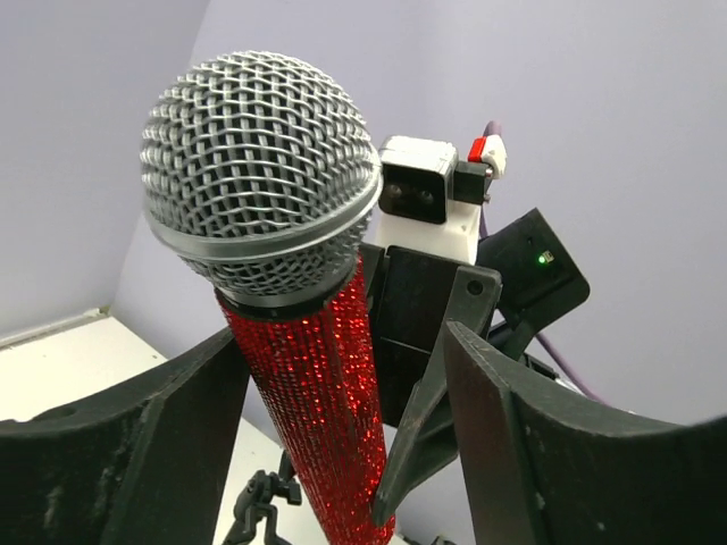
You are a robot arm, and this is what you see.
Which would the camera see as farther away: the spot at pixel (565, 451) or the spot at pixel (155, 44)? My answer is the spot at pixel (155, 44).
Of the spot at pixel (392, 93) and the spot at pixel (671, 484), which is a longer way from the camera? I think the spot at pixel (392, 93).
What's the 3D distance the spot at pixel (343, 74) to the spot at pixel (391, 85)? Just about 7.5cm.
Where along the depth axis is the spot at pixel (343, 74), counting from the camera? Close to 64.4cm.
